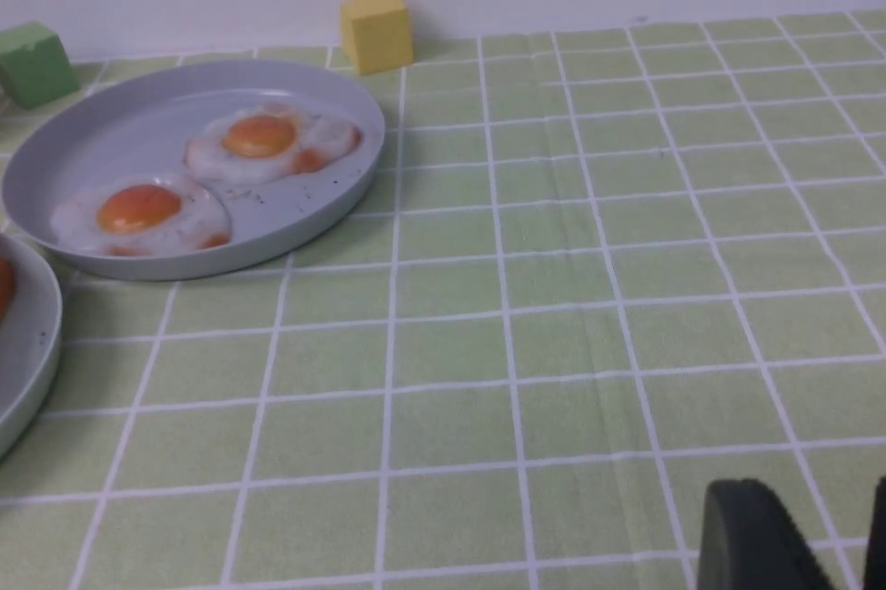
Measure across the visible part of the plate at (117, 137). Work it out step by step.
Physical span: about 18.4 cm
Edge pixels: (9, 214), (384, 127)
Span in the image = sqrt((384 - 9)^2 + (214 - 127)^2) = 385 px
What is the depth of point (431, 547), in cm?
26.6
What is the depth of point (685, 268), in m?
0.360
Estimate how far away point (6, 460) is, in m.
0.299
